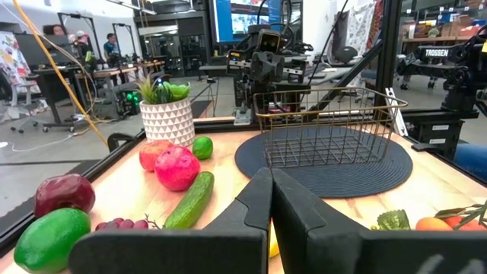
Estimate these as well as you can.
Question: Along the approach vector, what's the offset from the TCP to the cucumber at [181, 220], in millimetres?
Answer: 177 millimetres

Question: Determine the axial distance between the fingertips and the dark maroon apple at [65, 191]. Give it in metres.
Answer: 0.218 metres

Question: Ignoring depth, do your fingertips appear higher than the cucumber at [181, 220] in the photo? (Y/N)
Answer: Y

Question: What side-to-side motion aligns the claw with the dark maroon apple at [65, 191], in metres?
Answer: left: 0.280 metres

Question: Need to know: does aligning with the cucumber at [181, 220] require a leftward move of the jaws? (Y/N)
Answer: Y

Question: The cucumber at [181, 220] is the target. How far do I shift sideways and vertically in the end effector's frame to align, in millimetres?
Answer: left: 97 millimetres and down: 160 millimetres

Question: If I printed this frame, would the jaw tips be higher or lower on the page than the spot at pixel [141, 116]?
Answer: lower

